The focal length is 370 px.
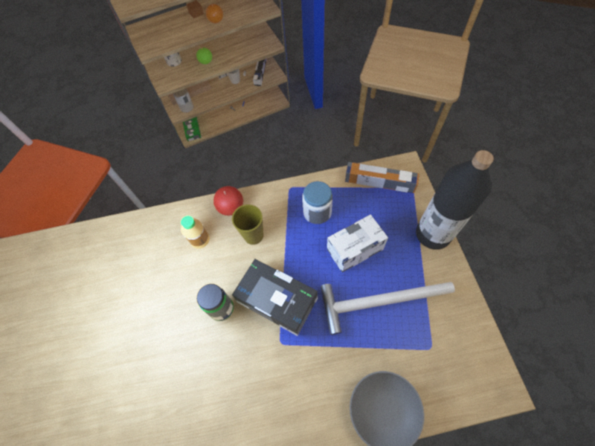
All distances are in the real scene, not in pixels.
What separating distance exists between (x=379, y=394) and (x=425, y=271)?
29.8cm

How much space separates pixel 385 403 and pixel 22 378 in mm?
788

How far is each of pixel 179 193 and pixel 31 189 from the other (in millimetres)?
664

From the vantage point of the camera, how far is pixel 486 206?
184.3 centimetres

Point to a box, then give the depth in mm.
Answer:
(356,243), 833 mm

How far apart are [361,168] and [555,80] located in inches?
78.59

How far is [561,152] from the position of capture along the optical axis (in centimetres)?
196.6

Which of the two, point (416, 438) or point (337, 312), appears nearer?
point (416, 438)

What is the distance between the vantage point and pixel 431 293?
2.695ft

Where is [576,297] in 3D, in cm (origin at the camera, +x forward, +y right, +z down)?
(161.7, 123.2, 33.1)

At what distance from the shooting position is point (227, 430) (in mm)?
741

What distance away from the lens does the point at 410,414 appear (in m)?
0.726

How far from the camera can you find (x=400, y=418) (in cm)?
73.1

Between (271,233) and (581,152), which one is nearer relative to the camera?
(271,233)

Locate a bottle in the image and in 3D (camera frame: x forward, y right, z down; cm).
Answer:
[194,232], at (85.9, -24.2, 2.2)

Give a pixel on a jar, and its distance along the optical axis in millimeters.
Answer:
(317,202), 852 millimeters

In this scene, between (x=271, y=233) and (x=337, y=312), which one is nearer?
(x=337, y=312)

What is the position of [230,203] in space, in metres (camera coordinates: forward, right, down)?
(0.910, -0.168, -0.049)

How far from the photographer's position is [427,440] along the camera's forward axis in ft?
4.599

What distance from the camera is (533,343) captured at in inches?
60.66
